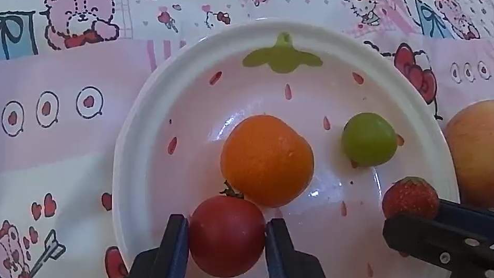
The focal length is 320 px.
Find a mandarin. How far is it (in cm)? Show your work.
Position in the image: (265, 160)
Edge pixels: (229, 135), (305, 187)
Span in pixels = √((305 - 229)² + (187 - 135)²) = 92 px
Actual span ≈ 4.2 cm
Depth = focal length · actual span / span in pixels = 320 · 4.2 / 92 = 14.6 cm
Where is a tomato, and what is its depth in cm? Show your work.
Position in the image: (227, 226)
Edge pixels: (226, 195), (226, 277)
Span in pixels = 277 - 195 = 82 px
Actual span ≈ 3.2 cm
Depth = focal length · actual span / span in pixels = 320 · 3.2 / 82 = 12.5 cm
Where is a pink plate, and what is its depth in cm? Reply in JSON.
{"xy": [166, 164], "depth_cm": 15.3}
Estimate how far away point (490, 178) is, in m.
0.146
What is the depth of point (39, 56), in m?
0.146
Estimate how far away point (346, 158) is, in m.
0.184
